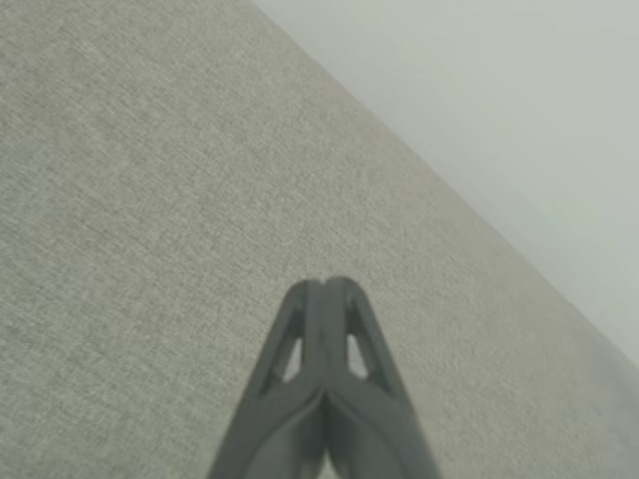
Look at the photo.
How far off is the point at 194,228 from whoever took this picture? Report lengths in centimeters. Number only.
25
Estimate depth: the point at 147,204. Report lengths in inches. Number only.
9
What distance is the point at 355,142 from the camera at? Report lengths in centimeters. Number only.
40
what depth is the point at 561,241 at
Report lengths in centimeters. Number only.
73
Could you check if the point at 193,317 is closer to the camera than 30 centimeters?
yes
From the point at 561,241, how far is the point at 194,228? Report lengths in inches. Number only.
23
